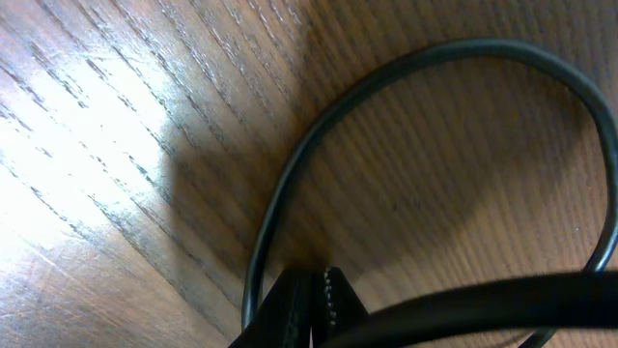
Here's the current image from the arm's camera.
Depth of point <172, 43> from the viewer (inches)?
The depth is 2.6 in.
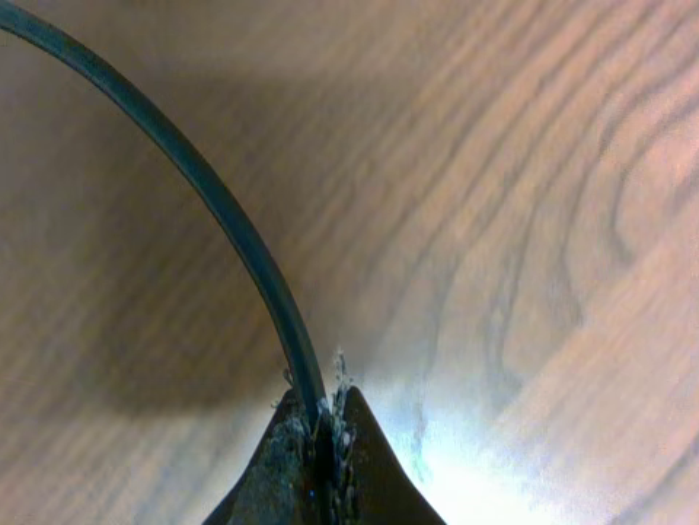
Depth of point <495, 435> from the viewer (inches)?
The depth is 5.4 in.
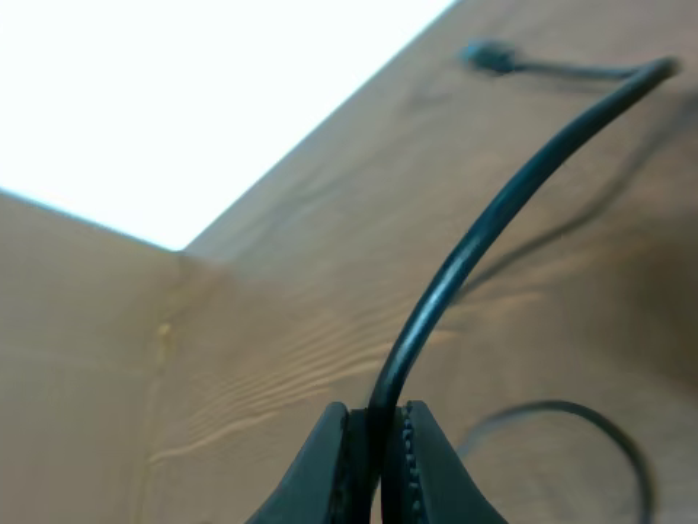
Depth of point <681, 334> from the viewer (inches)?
The depth is 8.8 in.
